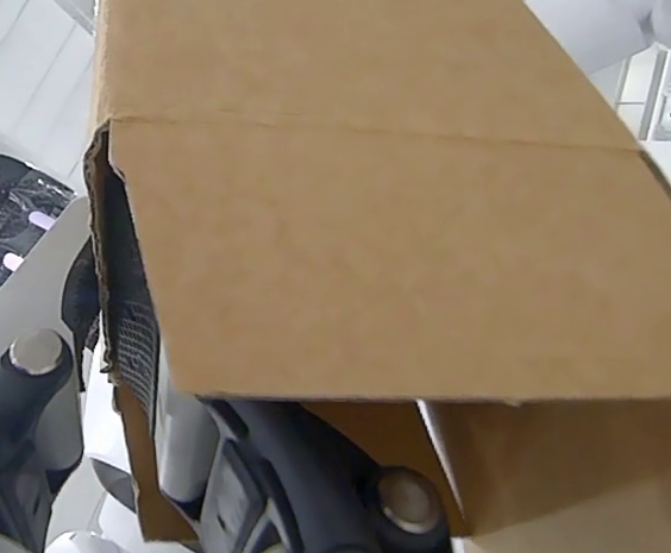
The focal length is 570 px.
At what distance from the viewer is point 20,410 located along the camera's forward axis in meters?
0.071

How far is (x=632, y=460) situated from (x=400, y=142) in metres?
0.064

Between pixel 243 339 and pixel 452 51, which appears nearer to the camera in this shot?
pixel 243 339

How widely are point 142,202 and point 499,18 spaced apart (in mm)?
85

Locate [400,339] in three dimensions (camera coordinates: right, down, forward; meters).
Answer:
(0.007, 0.008, 0.077)

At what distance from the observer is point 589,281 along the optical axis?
91mm

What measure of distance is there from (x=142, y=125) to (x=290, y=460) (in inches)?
2.02

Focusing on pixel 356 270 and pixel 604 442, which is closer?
pixel 356 270

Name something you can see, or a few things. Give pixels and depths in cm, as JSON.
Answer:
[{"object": "carton", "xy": [369, 198], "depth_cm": 8.7}]

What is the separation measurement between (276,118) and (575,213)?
0.154 feet

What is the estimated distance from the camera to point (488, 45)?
115 millimetres

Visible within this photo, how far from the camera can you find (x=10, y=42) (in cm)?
301.4

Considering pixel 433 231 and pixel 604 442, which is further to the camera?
pixel 604 442

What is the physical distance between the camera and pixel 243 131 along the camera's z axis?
0.086 m

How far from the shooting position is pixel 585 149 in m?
0.105

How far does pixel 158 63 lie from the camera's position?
8.8cm

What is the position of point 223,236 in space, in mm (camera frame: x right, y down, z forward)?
(-15, -5, 76)

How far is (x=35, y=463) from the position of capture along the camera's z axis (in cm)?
7.5
